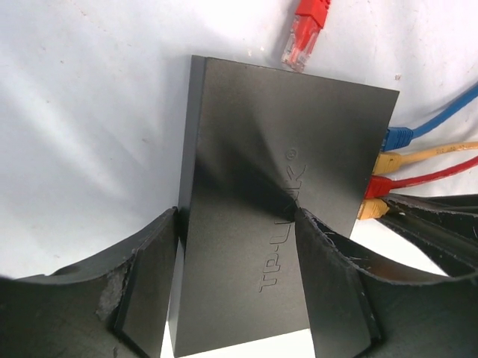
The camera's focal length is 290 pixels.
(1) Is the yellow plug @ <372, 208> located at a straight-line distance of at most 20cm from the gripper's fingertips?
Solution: yep
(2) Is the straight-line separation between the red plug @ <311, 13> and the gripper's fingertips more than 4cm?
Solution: yep
